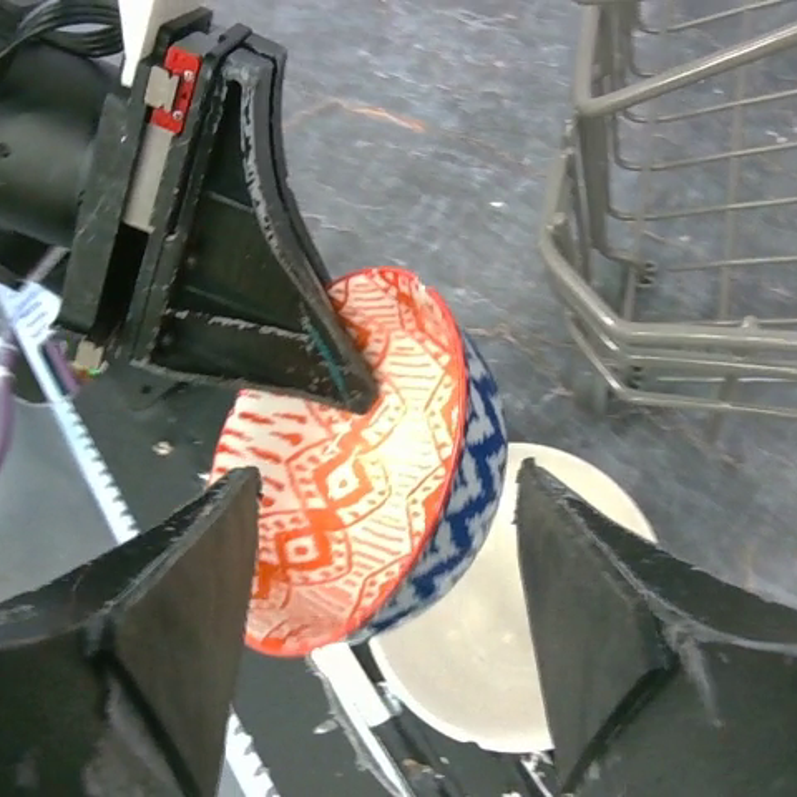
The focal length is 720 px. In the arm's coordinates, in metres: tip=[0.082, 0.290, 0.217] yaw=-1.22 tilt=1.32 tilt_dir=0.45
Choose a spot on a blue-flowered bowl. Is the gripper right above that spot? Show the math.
Blue-flowered bowl: at (479, 477)
Where the gripper would land: (429, 516)
Error right in the image: about 0.011 m
Error up in the image: about 0.011 m
Image right, in the arm's axes = (cos(yaw), sin(yaw)) = (cos(-1.22), sin(-1.22)) = (0.344, -0.939)
Image up, in the arm's axes = (-sin(yaw), cos(yaw)) = (0.939, 0.344)
Move = error right * image right + error up * image up = 0.011 * (0.344, -0.939) + 0.011 * (0.939, 0.344) = (0.014, -0.007) m
New position = tip + move = (0.082, 0.290) + (0.014, -0.007) = (0.096, 0.283) m
Distance to move = sqrt(0.014^2 + (-0.007)^2) = 0.016 m
Lined up (within 0.02 m)? 0.016 < 0.02, so yes
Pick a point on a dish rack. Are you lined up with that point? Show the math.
Dish rack: at (772, 298)
Where the gripper would land: (429, 516)
Error right in the image: about 0.123 m
Error up in the image: about 0.140 m
Image right, in the arm's axes = (cos(yaw), sin(yaw)) = (cos(-1.22), sin(-1.22)) = (0.344, -0.939)
Image up, in the arm's axes = (-sin(yaw), cos(yaw)) = (0.939, 0.344)
Move = error right * image right + error up * image up = 0.123 * (0.344, -0.939) + 0.140 * (0.939, 0.344) = (0.174, -0.067) m
New position = tip + move = (0.082, 0.290) + (0.174, -0.067) = (0.256, 0.223) m
Distance to move = sqrt(0.174^2 + (-0.067)^2) = 0.186 m
Lined up (within 0.02 m)? 0.186 >= 0.02, so no
